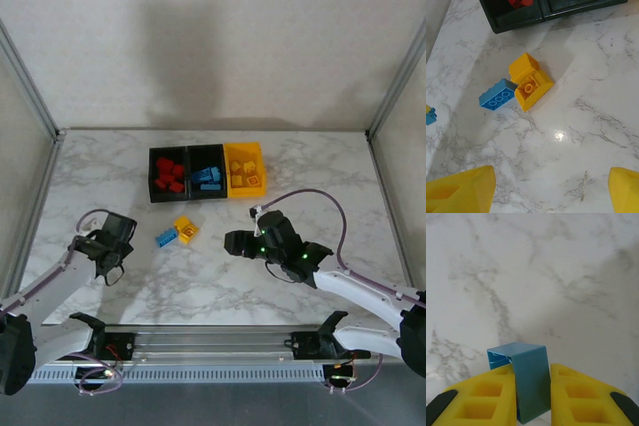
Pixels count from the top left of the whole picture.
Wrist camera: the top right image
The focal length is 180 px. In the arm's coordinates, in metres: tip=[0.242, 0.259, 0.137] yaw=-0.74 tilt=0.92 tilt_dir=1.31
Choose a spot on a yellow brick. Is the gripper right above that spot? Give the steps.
Yellow brick: pixel (529, 82)
Spot straight below the gripper: (611, 173)
Gap right in the image ≈ -0.100 m
Gap up in the image ≈ 0.131 m
Image right, in the arm's axes = (cos(yaw), sin(yaw)) = (cos(-0.74), sin(-0.74)) = (0.738, -0.674)
Image up, in the arm's axes = (-sin(yaw), cos(yaw)) = (0.674, 0.738)
Move = gap right × image right + gap up × image up = -0.100 × (0.738, -0.674) + 0.131 × (0.674, 0.738) = (0.014, 0.164) m
Goal = tip + move = (0.242, 0.259) + (0.014, 0.164) = (0.256, 0.423) m
Length of the move = √(0.014² + 0.164²) = 0.165 m
Lined up (within 0.02 m)? 0.165 ≥ 0.02, so no
